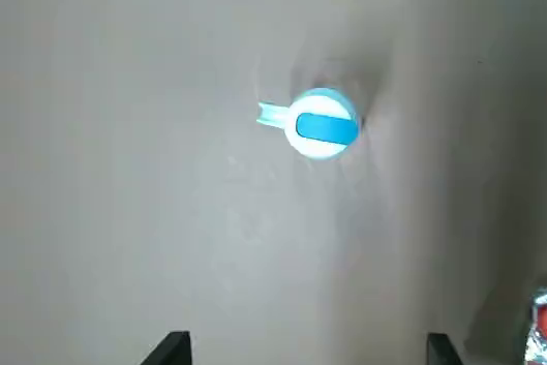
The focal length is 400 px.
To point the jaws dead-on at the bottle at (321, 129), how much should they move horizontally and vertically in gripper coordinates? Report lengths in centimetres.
Go 0.5 centimetres left and 9.4 centimetres up.
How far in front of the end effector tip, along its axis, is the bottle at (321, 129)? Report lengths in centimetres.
About 20.6 centimetres along the axis.
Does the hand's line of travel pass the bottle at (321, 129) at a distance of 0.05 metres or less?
nope
